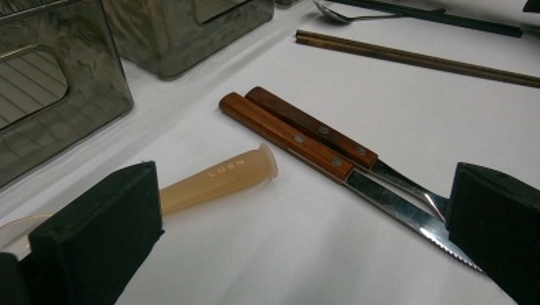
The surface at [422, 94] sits 24.3 cm from the camera.
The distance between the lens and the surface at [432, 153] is 20.0 cm.
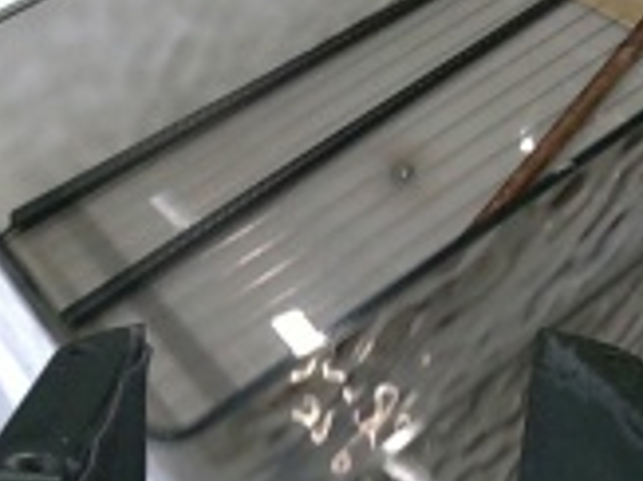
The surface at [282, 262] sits 28.3 cm from the camera.
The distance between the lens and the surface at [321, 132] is 31.9 cm.
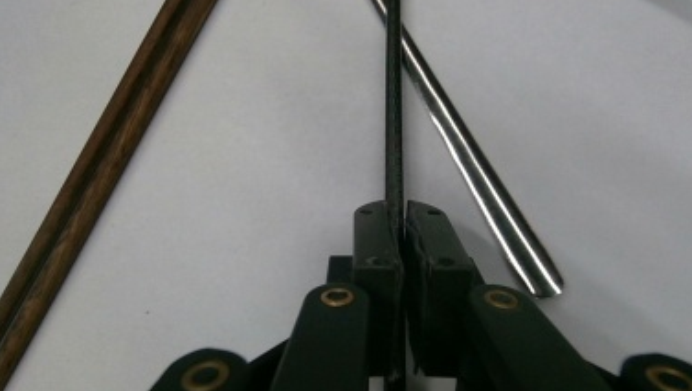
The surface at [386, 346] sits 7.4 cm from the camera.
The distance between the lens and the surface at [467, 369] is 6.9 cm.
